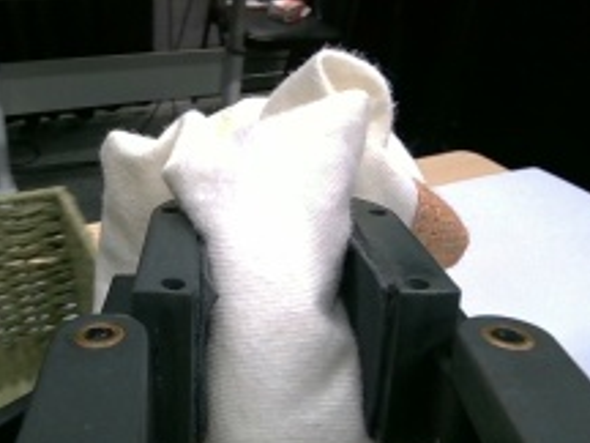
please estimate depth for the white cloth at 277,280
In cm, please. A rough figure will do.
Approx. 9 cm

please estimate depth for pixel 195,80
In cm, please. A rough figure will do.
Approx. 191 cm

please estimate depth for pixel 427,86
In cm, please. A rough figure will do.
Approx. 159 cm

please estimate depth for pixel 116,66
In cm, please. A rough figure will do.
Approx. 174 cm

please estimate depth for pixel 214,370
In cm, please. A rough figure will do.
Approx. 9 cm

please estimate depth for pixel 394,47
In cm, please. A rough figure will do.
Approx. 149 cm

